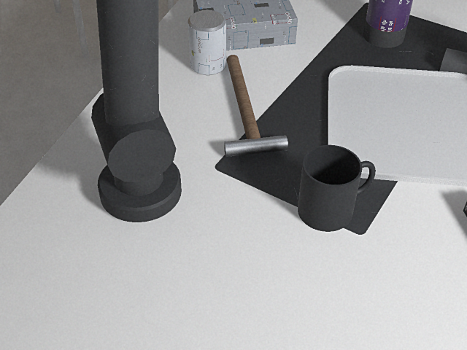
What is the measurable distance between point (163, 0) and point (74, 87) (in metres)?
0.70

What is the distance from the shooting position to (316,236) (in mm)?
1018

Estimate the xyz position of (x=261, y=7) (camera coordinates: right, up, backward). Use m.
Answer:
(0.060, 0.355, -1.372)

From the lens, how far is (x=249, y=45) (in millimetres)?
1369

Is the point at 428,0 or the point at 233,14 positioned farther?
the point at 428,0

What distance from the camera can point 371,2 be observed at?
1.34 metres

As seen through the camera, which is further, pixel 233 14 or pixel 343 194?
pixel 233 14

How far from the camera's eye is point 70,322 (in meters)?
0.91

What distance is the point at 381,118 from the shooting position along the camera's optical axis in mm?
1212

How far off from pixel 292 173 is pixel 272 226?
0.12 meters

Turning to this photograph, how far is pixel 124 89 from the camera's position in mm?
879

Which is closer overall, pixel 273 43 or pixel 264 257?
pixel 264 257

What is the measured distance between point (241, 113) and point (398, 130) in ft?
0.95

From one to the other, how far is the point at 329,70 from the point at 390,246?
45.7 cm

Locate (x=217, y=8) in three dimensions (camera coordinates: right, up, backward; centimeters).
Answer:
(-3.5, 35.3, -136.8)

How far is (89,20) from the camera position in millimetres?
2795

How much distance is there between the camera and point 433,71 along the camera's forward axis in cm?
130.0
